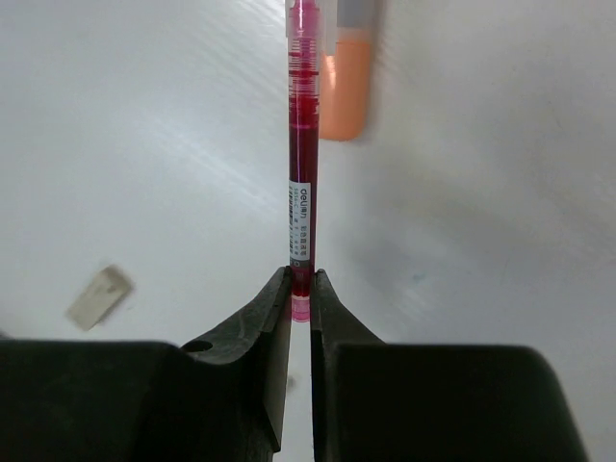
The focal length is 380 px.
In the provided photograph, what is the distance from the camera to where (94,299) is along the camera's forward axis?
24.9 centimetres

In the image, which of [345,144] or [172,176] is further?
[172,176]

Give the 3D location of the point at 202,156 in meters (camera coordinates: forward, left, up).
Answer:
(0.202, 0.061, 0.038)

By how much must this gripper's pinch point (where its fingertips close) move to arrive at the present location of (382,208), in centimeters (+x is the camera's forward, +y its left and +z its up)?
(4.2, -3.9, 2.9)

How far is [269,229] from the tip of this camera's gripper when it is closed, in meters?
0.07

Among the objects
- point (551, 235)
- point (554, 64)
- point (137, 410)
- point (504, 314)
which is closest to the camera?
point (137, 410)

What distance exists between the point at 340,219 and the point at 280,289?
0.09 meters

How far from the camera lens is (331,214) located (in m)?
0.20

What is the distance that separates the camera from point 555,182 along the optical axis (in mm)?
169

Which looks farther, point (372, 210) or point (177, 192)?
point (177, 192)

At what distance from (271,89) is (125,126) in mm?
87

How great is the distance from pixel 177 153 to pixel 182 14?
67 millimetres

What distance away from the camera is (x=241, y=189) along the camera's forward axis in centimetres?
20.4

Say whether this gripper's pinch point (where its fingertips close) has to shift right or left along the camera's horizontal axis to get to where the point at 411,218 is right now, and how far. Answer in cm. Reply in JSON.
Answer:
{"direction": "right", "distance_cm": 5.4}

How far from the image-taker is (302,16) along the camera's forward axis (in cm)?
10.5

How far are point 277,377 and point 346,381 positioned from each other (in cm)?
4.4

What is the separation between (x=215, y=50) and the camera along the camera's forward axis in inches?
7.05

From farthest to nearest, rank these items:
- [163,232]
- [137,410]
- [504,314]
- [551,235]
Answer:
1. [163,232]
2. [504,314]
3. [551,235]
4. [137,410]

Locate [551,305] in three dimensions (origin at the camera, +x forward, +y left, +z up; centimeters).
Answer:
(19.2, -12.0, -4.0)

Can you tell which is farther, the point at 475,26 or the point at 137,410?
the point at 475,26

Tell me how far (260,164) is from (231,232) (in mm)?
45

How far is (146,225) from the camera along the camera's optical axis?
22.8cm

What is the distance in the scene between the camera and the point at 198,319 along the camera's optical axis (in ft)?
0.81

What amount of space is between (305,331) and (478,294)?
144 mm

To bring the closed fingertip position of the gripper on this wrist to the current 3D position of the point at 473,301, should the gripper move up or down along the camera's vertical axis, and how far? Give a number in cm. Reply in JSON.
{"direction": "down", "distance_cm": 2.0}

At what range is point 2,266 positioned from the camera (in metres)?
0.27

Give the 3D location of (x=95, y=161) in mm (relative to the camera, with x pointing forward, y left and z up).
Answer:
(218, 128, 39)
